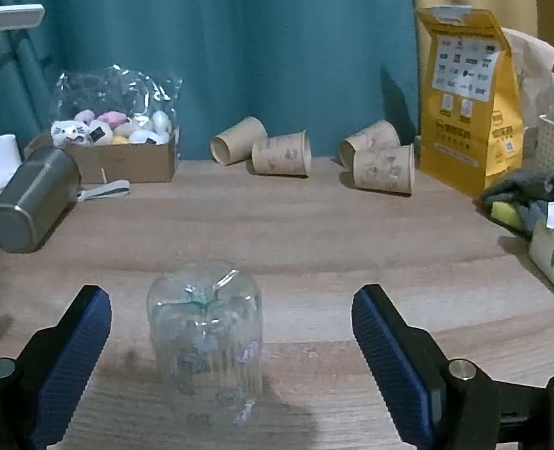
Question: Let me know the depth of the point at (391, 92). I need it in centimeters. Tell me briefly.
Answer: It's 66.0 centimetres away.

Question: Looking from the camera, how much further away is the point at (101, 269) than the point at (404, 414) in centimeters? Tell me briefly.
Answer: Roughly 30.5 centimetres farther from the camera.

Question: How far back from the lens is the point at (425, 392) in centimeters? Tell me briefly.
Answer: About 7.4 centimetres.

Question: Say the depth of the point at (474, 208). I need it in centimeters. Tell me briefly.
Answer: Estimated at 49.3 centimetres.

Question: What's the range from the camera to the point at (270, 429) in centimeters? Tell me briefly.
Answer: 23.1 centimetres, roughly.

Question: Work out how far the point at (270, 429) is from the point at (474, 208). I need it in centimeters. Tell me briefly.
Answer: Straight line: 40.7 centimetres.

